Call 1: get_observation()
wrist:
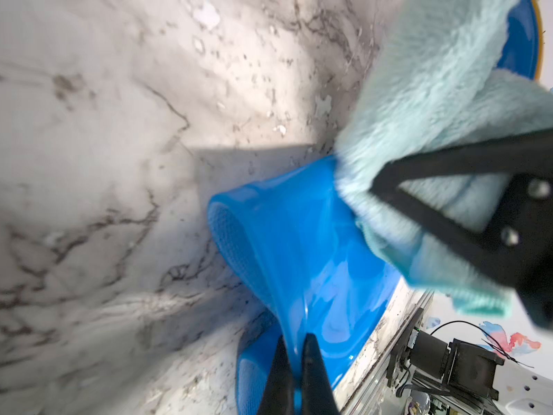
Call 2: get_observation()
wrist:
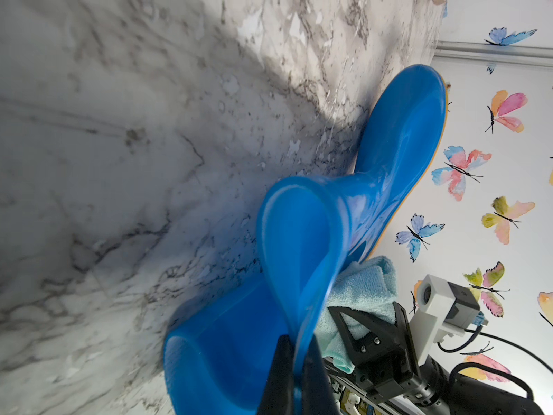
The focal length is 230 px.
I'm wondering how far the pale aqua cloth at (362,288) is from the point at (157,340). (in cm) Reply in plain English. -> distance from the point at (157,340) to the pale aqua cloth at (362,288) is roughly 19.9 centimeters
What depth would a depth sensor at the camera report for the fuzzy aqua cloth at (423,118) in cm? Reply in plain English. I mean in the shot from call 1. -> The distance from the camera to the fuzzy aqua cloth at (423,118) comes out to 8.2 centimeters.
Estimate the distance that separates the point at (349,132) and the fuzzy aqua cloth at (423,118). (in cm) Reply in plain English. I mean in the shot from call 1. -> Going straight from the point at (349,132) to the fuzzy aqua cloth at (423,118) covers 2.6 centimeters.
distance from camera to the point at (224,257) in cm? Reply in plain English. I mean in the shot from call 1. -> Along the camera's viewing axis, the point at (224,257) is 9.1 centimeters out.
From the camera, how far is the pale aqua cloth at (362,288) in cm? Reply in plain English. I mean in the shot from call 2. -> The range from the camera to the pale aqua cloth at (362,288) is 24.4 centimeters.
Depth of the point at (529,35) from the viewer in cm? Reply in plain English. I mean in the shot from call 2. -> From where the picture was taken, the point at (529,35) is about 53.7 centimeters away.
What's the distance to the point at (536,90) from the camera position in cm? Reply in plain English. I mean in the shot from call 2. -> The range from the camera to the point at (536,90) is 59.4 centimeters.
